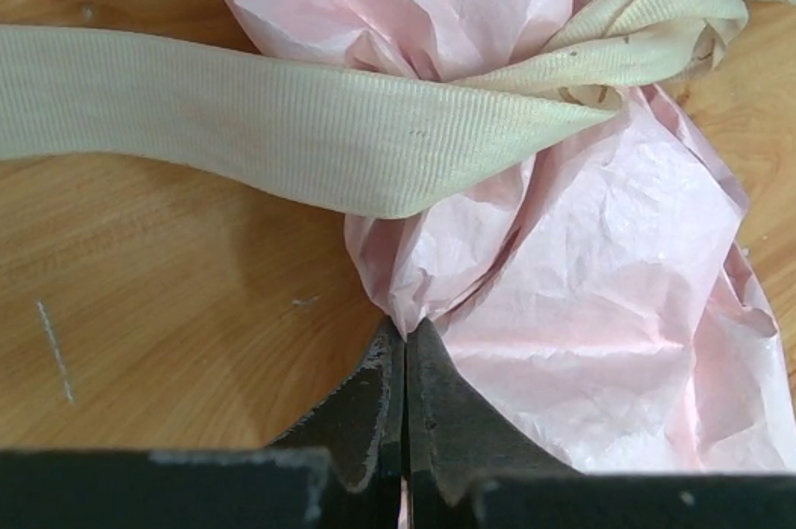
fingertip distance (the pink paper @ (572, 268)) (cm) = 4.0
